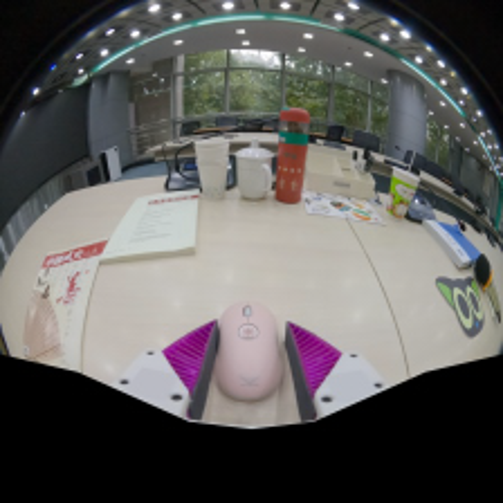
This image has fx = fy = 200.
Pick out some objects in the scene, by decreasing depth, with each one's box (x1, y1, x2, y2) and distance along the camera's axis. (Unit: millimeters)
- beige box: [305, 144, 375, 200]; 507 mm
- colorful sticker sheet: [303, 191, 384, 225]; 443 mm
- white ceramic mug: [236, 139, 274, 200]; 383 mm
- white paper cup: [195, 137, 229, 200]; 378 mm
- green and white cup: [386, 168, 420, 220]; 359 mm
- white paper notepad: [101, 191, 200, 263]; 342 mm
- red bottle: [276, 108, 310, 204]; 336 mm

